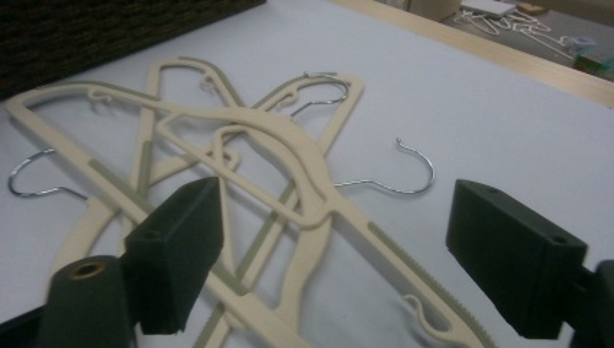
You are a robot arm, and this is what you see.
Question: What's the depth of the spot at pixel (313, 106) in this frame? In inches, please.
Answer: 11.1 in from the camera.

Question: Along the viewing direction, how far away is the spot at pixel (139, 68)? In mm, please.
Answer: About 323 mm.

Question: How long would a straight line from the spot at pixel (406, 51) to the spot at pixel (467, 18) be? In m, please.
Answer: About 1.841 m, straight-line.

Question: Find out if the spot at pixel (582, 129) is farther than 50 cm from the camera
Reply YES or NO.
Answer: NO

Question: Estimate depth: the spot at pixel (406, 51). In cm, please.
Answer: I'd say 34.3 cm.

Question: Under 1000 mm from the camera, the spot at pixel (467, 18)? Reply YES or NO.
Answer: NO

